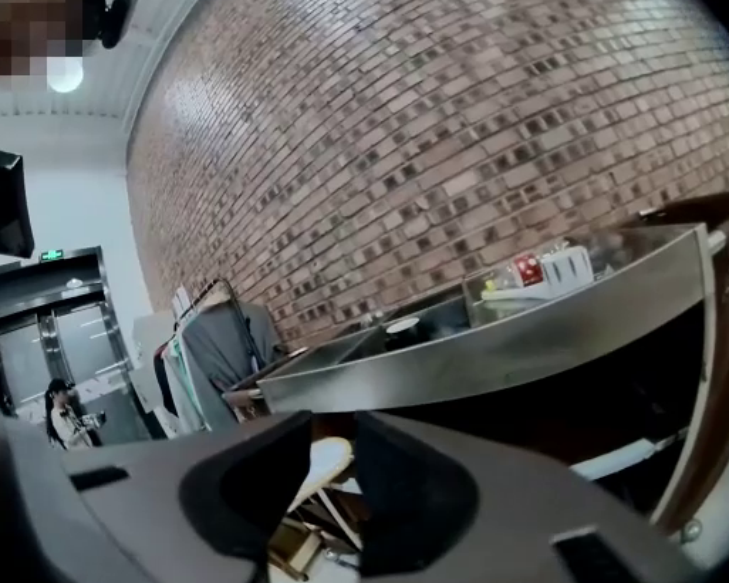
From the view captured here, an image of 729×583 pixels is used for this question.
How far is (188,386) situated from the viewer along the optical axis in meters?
0.96

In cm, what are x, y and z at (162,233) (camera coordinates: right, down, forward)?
(-190.1, -59.4, 149.9)

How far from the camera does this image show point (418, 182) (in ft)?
2.17

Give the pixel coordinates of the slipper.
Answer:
(326,464)

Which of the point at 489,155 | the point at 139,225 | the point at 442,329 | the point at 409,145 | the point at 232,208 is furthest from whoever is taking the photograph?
the point at 139,225

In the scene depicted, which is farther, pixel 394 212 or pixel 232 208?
pixel 232 208

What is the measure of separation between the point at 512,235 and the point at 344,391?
0.64 metres

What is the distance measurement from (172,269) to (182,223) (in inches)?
20.49

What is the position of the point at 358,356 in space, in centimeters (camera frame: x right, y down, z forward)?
(-0.9, 11.8, 38.3)

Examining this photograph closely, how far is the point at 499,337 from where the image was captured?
0.677ft

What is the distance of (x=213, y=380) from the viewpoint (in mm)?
696

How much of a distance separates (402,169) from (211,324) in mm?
967

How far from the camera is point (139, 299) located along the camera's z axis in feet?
6.39

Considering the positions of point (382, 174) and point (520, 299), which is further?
point (382, 174)

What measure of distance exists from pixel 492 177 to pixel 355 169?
0.45 meters

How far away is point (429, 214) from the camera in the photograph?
0.67 metres

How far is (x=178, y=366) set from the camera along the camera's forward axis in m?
0.96

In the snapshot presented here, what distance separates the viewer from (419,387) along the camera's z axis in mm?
250
